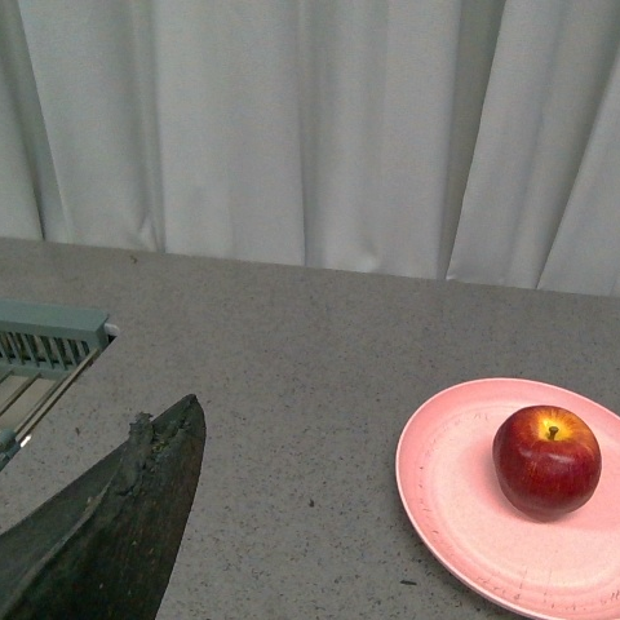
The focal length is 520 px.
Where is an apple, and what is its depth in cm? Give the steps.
Location: (547, 457)
Edge pixels: (521, 408), (572, 510)
Size in pixels = sqrt((572 - 521)^2 + (510 - 408)^2) = 114 px
True size ≈ 8.0 cm
Distance from the camera = focal length * true size / size in pixels = 520 * 8.0 / 114 = 36.5 cm
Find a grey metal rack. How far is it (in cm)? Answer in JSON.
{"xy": [18, 350], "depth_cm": 61.7}
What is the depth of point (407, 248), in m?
0.706
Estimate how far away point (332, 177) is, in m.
0.670
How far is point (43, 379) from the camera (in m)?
0.602
